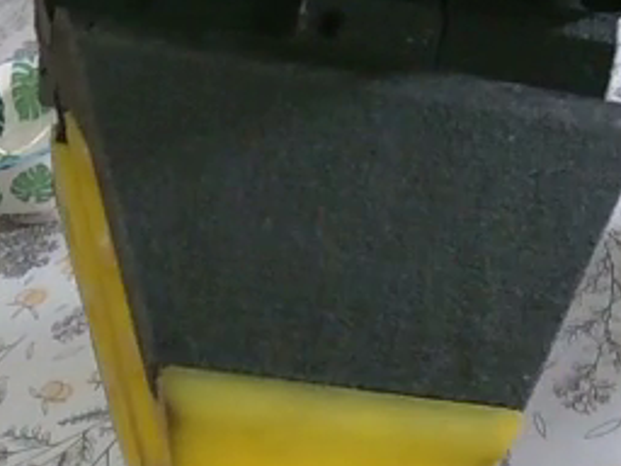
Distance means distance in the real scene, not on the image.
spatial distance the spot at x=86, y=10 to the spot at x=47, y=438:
27.6 centimeters.
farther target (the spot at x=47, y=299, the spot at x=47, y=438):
The spot at x=47, y=299.
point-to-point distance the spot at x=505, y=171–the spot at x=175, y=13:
3.6 centimeters.
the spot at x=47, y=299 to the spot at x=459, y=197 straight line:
34.4 centimeters.
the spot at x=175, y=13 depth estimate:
9.6 centimeters.
